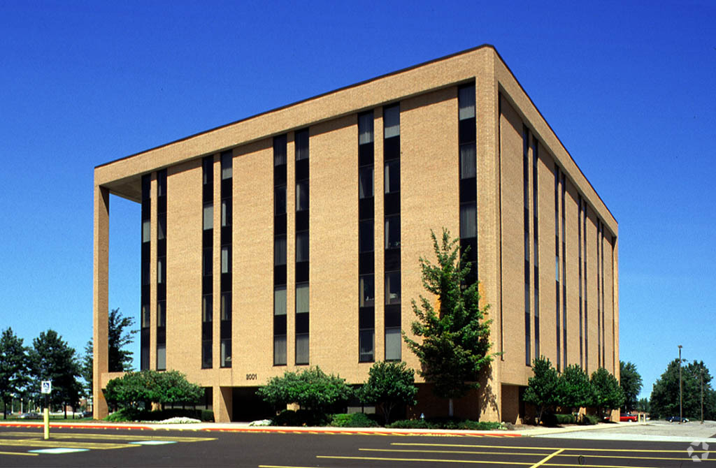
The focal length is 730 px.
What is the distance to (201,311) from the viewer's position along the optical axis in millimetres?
54562

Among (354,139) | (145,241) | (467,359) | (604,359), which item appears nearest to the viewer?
(467,359)

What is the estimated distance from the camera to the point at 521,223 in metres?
47.8

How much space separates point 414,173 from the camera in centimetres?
4491

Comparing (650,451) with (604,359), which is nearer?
(650,451)

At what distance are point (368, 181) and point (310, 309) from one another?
9.28m

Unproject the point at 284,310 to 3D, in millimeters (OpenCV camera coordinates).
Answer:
(-4969, 5207, 49844)

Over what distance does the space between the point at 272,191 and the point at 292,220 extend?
3153mm

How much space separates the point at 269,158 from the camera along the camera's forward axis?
2068 inches

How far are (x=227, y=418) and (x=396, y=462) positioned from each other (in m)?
34.8

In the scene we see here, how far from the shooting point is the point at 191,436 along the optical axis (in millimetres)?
33875

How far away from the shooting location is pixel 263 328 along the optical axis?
50.8 m

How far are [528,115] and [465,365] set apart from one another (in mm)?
19059

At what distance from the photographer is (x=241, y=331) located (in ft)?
171

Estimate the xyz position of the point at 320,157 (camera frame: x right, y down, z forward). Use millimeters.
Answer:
(-2526, -5171, 49500)

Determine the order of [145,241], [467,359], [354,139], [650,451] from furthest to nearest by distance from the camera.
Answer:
[145,241] → [354,139] → [467,359] → [650,451]

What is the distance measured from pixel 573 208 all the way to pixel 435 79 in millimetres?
24714

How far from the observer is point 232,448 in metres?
25.7

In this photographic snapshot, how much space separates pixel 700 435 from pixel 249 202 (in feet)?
106

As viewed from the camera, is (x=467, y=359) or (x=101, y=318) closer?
(x=467, y=359)

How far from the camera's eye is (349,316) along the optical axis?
46.3 metres

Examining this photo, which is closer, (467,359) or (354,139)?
(467,359)

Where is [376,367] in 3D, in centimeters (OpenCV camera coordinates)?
(108, 774, 4259)
